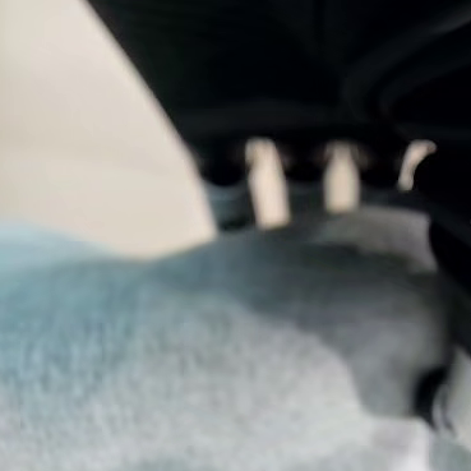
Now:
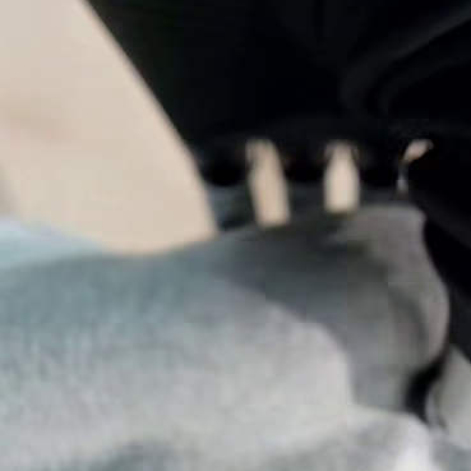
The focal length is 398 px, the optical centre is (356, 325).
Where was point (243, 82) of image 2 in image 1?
on the gripper
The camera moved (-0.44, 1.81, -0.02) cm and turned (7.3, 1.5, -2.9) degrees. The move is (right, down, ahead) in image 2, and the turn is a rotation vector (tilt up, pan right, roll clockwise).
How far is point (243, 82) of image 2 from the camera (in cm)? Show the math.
In image 1: it moves with the camera, so can't triangulate
Estimated depth ~ 7.4 cm
